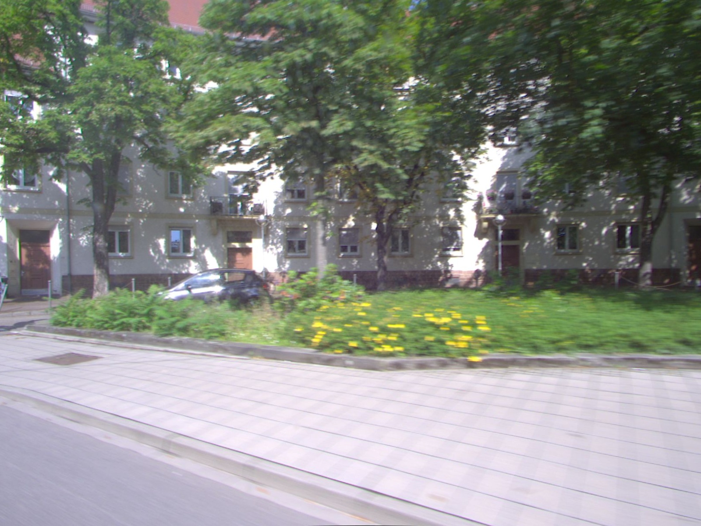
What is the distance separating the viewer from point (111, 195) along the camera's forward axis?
18847 mm

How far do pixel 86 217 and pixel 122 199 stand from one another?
403cm

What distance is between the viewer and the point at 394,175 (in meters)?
10.4

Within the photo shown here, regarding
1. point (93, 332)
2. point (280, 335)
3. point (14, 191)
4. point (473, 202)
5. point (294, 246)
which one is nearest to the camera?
point (280, 335)

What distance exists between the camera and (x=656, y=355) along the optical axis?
5286 mm

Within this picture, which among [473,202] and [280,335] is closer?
[280,335]

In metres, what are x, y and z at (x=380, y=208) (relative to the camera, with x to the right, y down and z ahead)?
(1.53, -2.63, 21.55)

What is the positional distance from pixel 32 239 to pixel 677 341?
83.1 ft

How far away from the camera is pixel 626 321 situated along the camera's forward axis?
582cm

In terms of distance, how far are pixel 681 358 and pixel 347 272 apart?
2030cm

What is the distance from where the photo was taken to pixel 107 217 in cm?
1881

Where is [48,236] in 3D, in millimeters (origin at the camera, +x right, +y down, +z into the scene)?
(-14849, -1219, 21573)

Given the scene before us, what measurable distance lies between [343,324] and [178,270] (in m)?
19.2

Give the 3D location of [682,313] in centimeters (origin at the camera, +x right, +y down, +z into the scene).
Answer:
(496, 72, 629)

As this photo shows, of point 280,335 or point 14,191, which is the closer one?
point 280,335

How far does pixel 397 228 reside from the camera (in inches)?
990

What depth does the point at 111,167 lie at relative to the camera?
1898cm

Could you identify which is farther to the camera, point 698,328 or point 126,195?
point 126,195

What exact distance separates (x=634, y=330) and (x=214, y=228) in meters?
21.0

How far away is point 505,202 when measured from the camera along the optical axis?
2359cm

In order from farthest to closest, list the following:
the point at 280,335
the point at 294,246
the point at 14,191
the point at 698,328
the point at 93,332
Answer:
1. the point at 294,246
2. the point at 14,191
3. the point at 93,332
4. the point at 280,335
5. the point at 698,328

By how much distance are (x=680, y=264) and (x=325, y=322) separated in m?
23.1

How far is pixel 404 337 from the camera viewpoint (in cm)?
573
